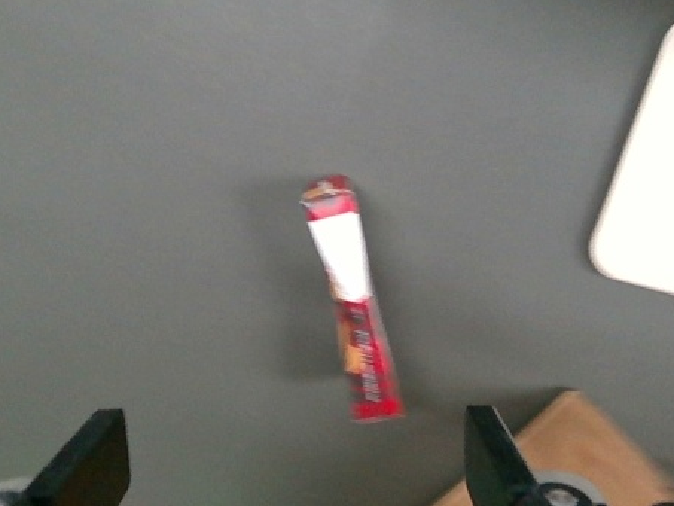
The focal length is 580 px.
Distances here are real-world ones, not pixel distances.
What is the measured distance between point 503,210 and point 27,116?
1.596ft

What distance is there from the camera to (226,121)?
565mm

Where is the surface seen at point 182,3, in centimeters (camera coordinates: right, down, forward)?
(-14.8, -23.8, 53.8)

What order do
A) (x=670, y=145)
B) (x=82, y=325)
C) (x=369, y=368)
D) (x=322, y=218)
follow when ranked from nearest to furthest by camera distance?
(x=322, y=218) → (x=369, y=368) → (x=670, y=145) → (x=82, y=325)

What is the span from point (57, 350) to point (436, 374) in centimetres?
41.2

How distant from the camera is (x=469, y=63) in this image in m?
0.55

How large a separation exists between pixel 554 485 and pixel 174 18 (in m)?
0.54

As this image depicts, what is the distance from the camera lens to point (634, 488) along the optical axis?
1.627 feet

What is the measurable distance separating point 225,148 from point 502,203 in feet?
0.93

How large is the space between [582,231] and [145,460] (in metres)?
0.54

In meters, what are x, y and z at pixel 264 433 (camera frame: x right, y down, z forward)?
(-0.081, 0.200, 0.648)

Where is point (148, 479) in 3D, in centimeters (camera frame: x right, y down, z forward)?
(-21.5, 25.8, 66.5)

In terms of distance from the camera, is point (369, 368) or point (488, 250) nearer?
point (369, 368)

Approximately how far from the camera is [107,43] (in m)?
0.55

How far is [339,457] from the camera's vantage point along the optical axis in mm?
654

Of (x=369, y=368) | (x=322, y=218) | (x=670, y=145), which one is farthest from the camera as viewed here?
(x=670, y=145)

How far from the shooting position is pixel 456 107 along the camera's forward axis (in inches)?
21.95

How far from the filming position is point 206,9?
0.54m

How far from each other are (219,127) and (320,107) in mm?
102

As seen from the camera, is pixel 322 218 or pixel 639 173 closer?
pixel 322 218

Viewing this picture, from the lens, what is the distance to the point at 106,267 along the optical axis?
0.60 m

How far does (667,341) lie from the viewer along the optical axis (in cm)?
61.3

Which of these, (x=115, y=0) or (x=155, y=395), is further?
(x=155, y=395)
